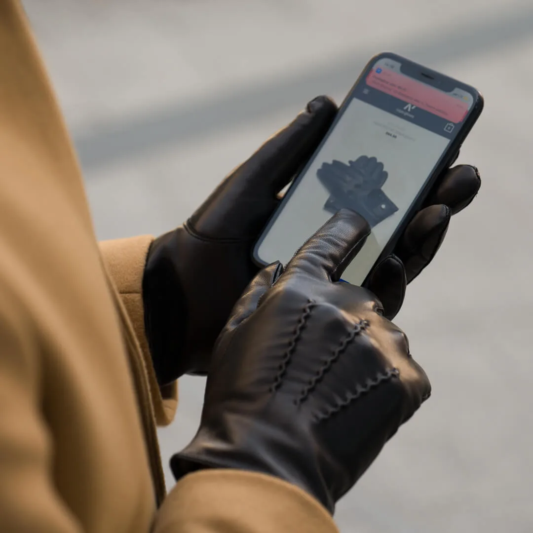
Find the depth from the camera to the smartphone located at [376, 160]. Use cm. About 63.2 centimetres.
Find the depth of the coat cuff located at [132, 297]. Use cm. About 59.9 centimetres.
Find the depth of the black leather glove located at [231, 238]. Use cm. About 62.4 centimetres.
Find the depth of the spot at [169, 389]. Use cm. About 62.9 centimetres.
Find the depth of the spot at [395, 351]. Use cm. About 49.7 centimetres.
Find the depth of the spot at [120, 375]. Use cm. About 40.8 centimetres.
